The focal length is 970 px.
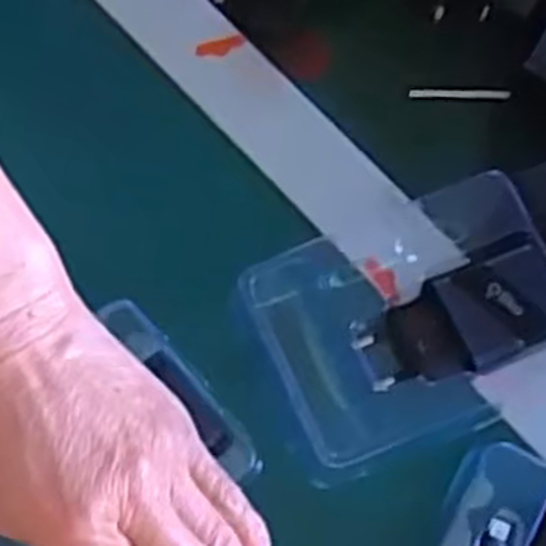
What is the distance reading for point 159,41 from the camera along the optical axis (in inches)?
17.90

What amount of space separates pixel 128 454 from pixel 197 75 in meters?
0.21

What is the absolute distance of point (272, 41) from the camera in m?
0.47

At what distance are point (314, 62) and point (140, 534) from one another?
25.9 centimetres

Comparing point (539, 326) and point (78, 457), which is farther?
point (539, 326)

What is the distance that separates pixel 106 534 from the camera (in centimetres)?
30.0

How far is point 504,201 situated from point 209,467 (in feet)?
0.56

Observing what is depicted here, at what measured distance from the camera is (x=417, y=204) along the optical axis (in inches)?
16.53

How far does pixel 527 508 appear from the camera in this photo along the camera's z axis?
1.209ft

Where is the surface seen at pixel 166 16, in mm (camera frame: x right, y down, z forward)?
(-50, -119, 457)

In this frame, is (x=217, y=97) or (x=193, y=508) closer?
(x=193, y=508)

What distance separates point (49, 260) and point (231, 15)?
0.19 m

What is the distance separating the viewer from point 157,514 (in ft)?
1.01

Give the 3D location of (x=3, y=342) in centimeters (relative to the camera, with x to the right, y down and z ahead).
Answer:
(-8.7, 2.3, 30.9)

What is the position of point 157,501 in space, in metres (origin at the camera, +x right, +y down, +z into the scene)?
(-0.037, 0.074, 0.310)

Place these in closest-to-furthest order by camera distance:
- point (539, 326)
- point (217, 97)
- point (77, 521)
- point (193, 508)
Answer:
point (77, 521) → point (193, 508) → point (539, 326) → point (217, 97)

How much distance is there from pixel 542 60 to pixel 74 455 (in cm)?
27.1

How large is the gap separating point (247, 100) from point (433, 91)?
3.46 inches

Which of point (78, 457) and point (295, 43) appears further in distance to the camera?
point (295, 43)

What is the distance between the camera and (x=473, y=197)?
0.41 m

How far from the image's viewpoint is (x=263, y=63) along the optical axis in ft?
1.47

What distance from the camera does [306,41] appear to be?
0.47 meters

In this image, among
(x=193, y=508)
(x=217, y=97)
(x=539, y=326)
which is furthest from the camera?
(x=217, y=97)
